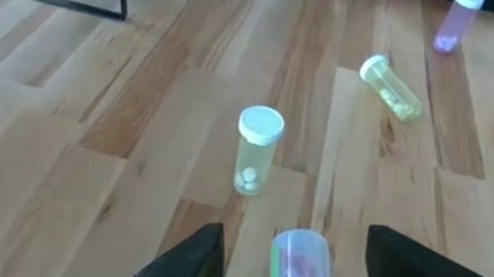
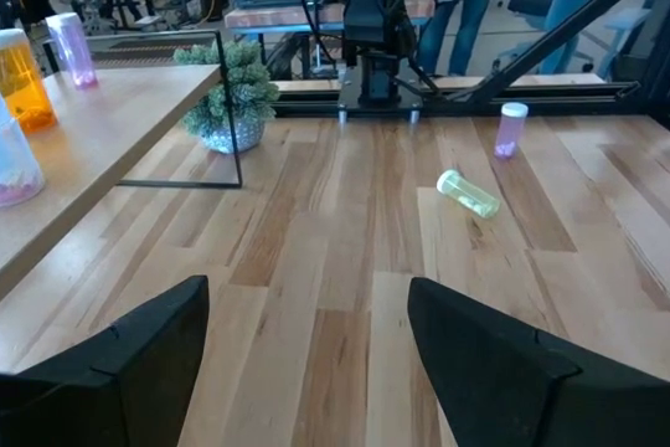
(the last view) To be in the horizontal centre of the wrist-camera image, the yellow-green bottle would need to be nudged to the left.
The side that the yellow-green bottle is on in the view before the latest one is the right.
